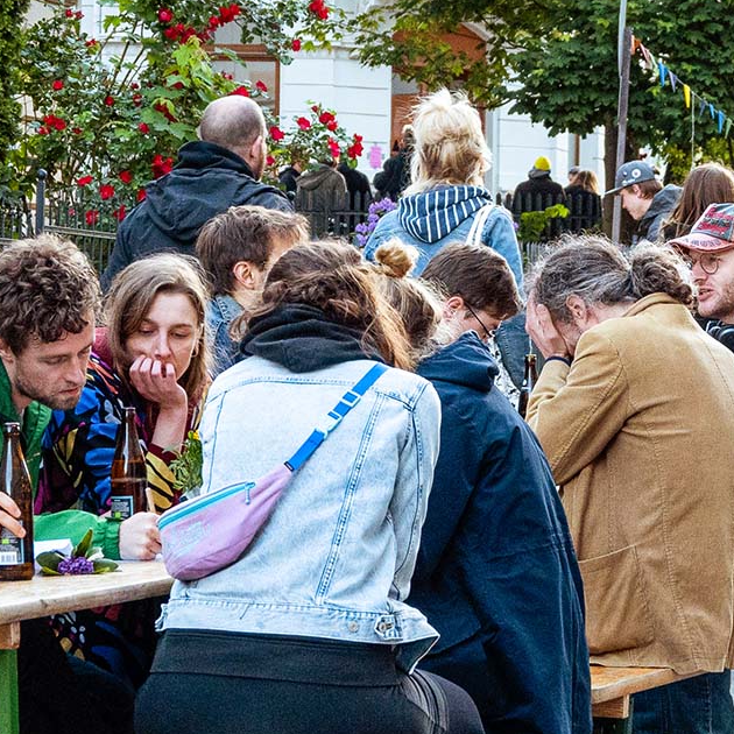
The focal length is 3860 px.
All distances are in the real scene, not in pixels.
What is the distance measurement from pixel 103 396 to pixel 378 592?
9.68 feet

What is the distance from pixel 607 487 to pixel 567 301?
2.98 feet

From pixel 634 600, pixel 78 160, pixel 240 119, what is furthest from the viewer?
pixel 78 160

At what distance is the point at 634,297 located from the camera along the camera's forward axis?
1169cm

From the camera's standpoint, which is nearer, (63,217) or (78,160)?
(63,217)

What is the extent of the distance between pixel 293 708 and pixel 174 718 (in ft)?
0.89

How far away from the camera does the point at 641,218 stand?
22.7 metres

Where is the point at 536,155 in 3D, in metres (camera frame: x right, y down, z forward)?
(2.88, -3.60, 65.73)

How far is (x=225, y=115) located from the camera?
15670mm

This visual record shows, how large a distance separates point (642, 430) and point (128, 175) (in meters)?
13.7

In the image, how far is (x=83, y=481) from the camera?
10671mm

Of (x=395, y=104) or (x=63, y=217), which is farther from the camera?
(x=395, y=104)

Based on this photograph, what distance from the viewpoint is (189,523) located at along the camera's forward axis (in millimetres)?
7891

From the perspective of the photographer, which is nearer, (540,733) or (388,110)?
(540,733)

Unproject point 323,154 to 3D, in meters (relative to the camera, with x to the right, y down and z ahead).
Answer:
(-0.35, -1.72, 31.17)

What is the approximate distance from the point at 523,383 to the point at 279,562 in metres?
9.12

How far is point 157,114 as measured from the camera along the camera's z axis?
23877 mm

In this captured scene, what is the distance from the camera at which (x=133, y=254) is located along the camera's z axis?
15.7 metres

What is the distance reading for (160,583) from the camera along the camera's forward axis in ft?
28.7

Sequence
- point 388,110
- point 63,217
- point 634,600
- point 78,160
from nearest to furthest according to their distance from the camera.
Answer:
1. point 634,600
2. point 63,217
3. point 78,160
4. point 388,110

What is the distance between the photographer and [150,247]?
614 inches

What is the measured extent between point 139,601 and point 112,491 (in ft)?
1.23

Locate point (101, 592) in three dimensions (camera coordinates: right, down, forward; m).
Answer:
(-0.57, 0.48, 8.26)
